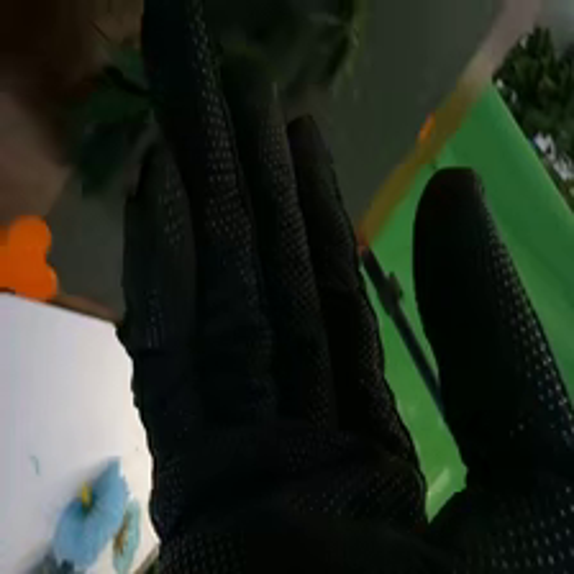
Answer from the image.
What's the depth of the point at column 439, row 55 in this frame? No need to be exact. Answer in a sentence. In this image, the depth of the point at column 439, row 55 is roughly 291 mm.
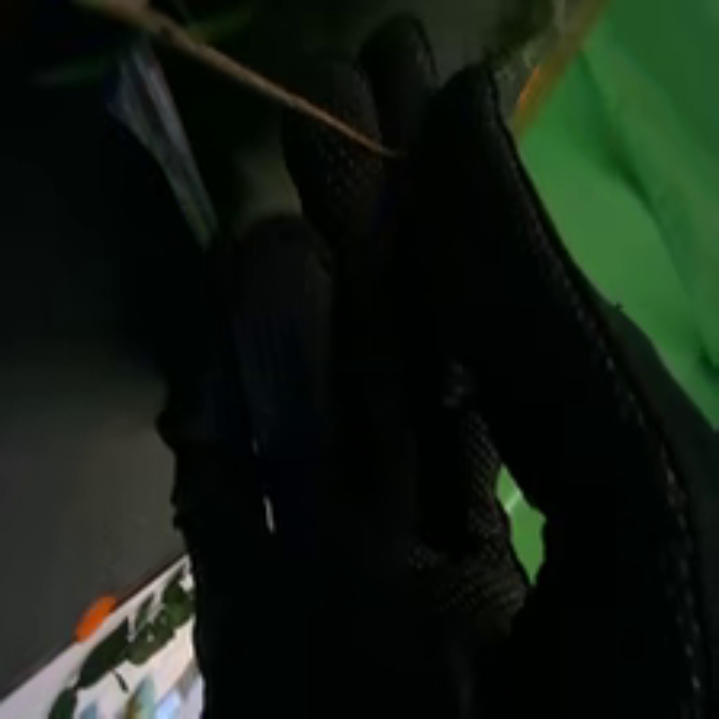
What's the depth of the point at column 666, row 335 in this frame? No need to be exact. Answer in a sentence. In this image, the depth of the point at column 666, row 335 is roughly 1041 mm.
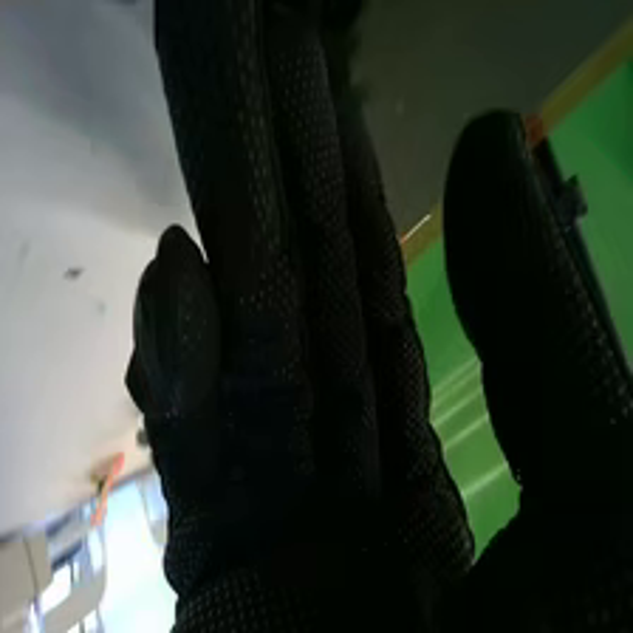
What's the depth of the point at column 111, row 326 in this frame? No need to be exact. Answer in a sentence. In this image, the depth of the point at column 111, row 326 is roughly 146 mm.
